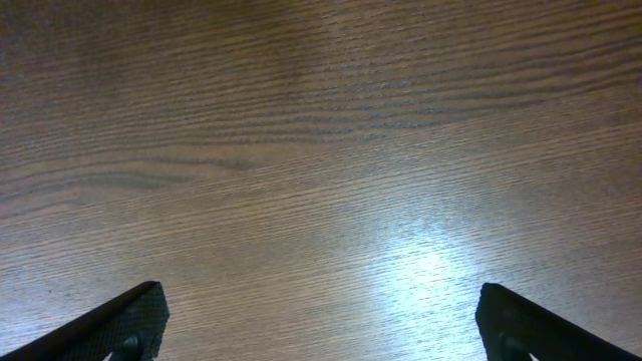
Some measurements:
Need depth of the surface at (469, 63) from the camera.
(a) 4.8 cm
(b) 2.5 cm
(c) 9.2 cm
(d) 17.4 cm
d
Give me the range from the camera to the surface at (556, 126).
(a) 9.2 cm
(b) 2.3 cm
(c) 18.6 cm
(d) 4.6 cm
c
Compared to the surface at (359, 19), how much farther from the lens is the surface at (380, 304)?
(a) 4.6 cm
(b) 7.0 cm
a
